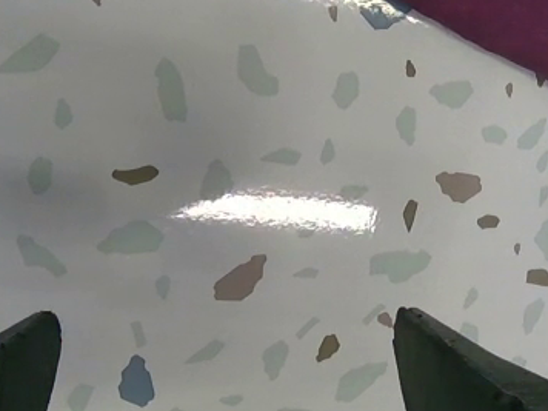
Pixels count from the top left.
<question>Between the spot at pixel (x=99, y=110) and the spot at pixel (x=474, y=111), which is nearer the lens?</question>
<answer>In the depth comparison of the spot at pixel (x=474, y=111) and the spot at pixel (x=99, y=110), the closer one is the spot at pixel (x=99, y=110).</answer>
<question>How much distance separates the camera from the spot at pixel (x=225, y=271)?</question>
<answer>Looking through the camera, the spot at pixel (x=225, y=271) is about 21 centimeters away.</answer>
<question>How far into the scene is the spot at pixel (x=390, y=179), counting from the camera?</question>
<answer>As far as I can tell, the spot at pixel (x=390, y=179) is 22 centimeters from the camera.</answer>
